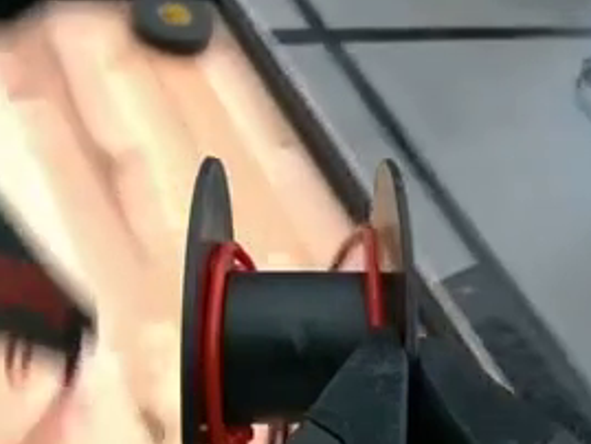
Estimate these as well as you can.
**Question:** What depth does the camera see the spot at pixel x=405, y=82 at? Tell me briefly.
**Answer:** The spot at pixel x=405, y=82 appears at a camera distance of 2187 mm.

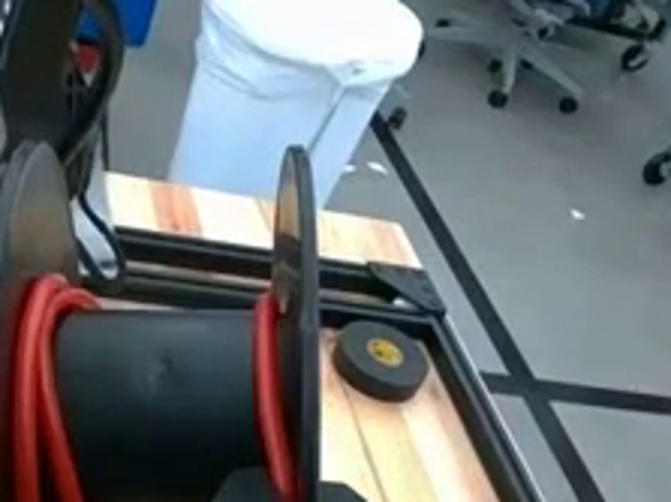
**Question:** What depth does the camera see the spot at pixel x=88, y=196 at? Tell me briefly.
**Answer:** The spot at pixel x=88, y=196 appears at a camera distance of 796 mm.

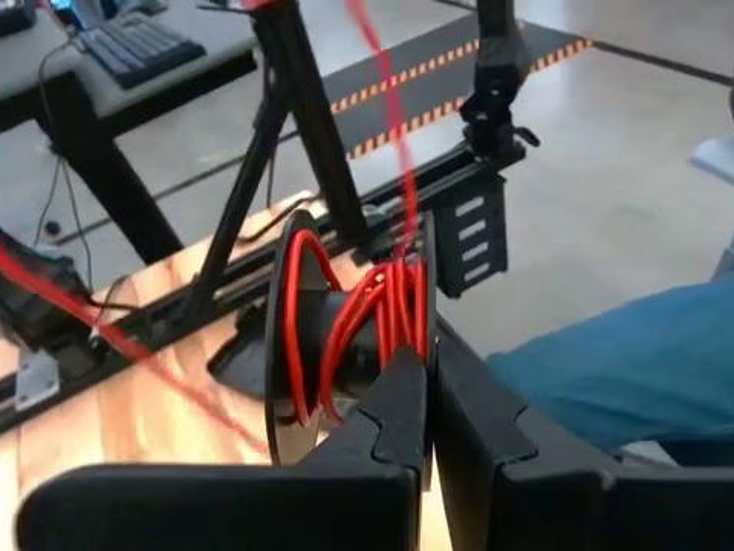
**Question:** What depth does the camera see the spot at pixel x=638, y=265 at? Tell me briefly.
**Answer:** The spot at pixel x=638, y=265 appears at a camera distance of 1520 mm.

